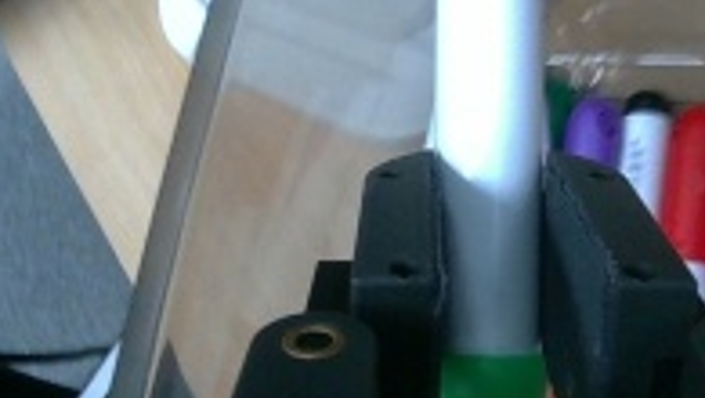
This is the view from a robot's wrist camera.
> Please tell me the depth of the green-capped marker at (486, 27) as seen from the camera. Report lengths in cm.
Roughly 10.4cm from the viewpoint.
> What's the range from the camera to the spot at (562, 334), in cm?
The spot at (562, 334) sits about 8.8cm away.
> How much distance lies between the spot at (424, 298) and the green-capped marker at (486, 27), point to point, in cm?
That's roughly 4.4cm.
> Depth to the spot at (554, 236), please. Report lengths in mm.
Depth: 94mm.
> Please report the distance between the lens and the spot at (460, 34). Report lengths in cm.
About 10.6cm from the camera.
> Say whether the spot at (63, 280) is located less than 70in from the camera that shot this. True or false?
true
